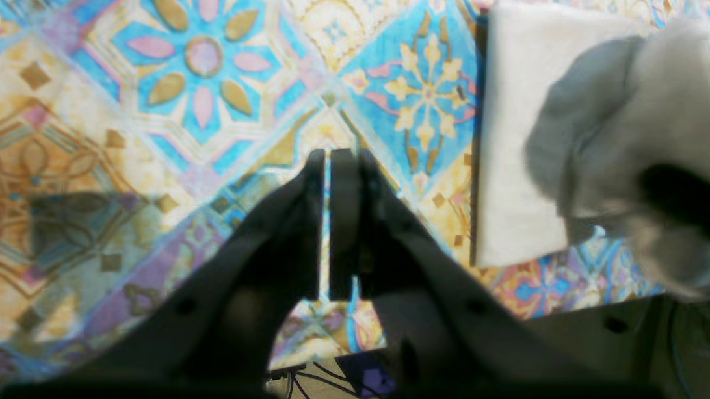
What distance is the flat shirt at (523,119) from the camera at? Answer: approx. 24.5 cm
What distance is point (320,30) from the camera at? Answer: approx. 17.5 cm
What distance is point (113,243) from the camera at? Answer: approx. 14.7 cm
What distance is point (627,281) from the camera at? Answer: approx. 33.8 cm
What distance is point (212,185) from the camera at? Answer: approx. 16.2 cm
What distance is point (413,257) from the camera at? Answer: approx. 7.6 cm
